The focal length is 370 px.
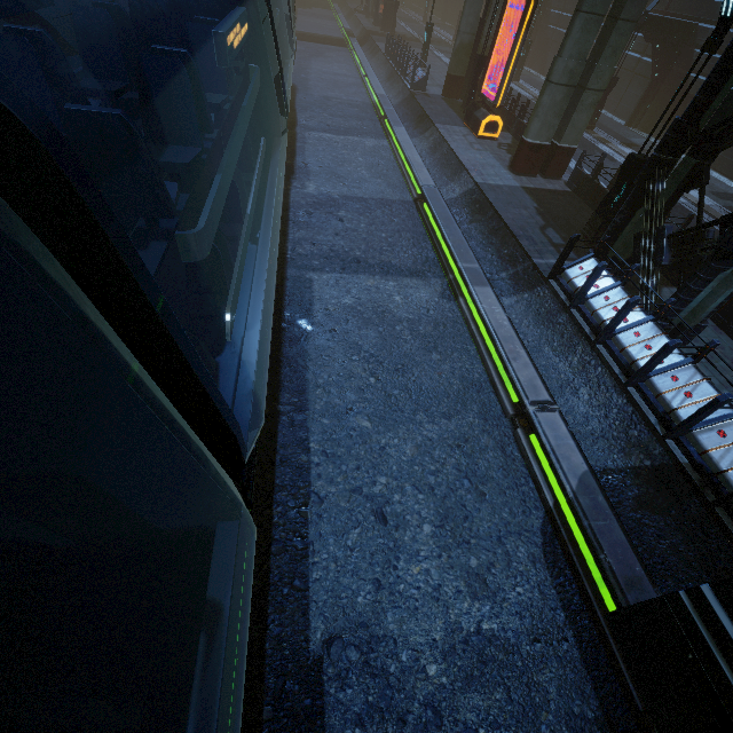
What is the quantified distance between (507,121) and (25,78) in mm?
21257

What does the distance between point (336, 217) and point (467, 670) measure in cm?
1233

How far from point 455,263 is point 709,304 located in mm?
5672

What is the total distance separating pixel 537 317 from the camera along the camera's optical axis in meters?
9.50

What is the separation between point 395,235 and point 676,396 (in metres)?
8.89

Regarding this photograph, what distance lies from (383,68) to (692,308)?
30343mm

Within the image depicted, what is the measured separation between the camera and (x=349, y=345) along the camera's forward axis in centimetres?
865

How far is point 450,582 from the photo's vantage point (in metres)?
5.58

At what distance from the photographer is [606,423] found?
7.39 metres

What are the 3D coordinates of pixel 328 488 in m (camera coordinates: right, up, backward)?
(-0.66, -2.09, -6.29)

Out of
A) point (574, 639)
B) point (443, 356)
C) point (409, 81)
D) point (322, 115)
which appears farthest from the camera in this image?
point (409, 81)

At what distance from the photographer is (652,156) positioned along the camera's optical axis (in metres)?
7.89

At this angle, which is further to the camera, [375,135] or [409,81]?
[409,81]

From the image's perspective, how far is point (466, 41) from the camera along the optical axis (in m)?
19.7

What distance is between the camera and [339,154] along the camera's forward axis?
16641 millimetres

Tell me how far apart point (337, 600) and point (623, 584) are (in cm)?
406

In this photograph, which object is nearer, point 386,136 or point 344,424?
point 344,424

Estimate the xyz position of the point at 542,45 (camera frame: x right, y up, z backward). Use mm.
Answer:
(15785, 28844, -32906)

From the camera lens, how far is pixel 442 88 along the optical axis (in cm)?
2356

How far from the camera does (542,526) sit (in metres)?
6.35

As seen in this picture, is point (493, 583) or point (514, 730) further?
point (493, 583)

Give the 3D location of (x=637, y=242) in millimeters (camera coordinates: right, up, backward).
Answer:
(6178, 2834, -8359)

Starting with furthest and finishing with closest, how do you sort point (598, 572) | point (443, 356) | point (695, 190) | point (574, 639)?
point (695, 190) → point (443, 356) → point (598, 572) → point (574, 639)
